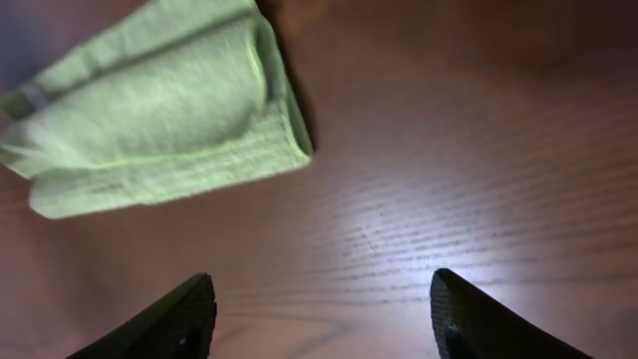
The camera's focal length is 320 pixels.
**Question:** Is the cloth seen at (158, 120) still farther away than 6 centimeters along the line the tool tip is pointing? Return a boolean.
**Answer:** True

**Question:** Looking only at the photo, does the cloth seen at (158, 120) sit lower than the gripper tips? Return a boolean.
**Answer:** False

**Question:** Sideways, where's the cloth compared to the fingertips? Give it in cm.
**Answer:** 10.4 centimeters left

